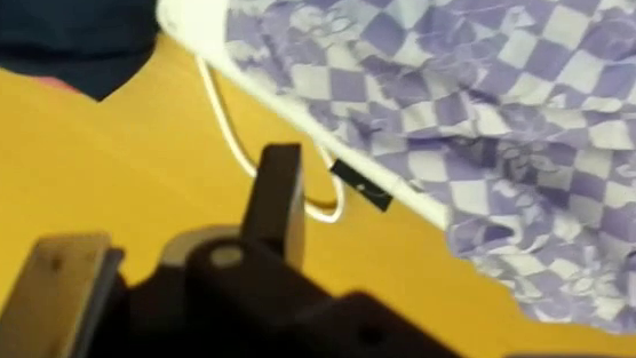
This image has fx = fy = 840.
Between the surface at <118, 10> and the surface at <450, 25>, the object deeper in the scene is the surface at <118, 10>.
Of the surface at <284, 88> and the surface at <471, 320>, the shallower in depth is the surface at <284, 88>.
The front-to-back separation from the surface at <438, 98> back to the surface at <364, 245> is 26.2 centimetres.
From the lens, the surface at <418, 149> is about 39.3 centimetres away.
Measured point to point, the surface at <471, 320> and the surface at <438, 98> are 30.7 centimetres apart.
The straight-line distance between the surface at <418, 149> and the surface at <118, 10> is 22.0 centimetres.
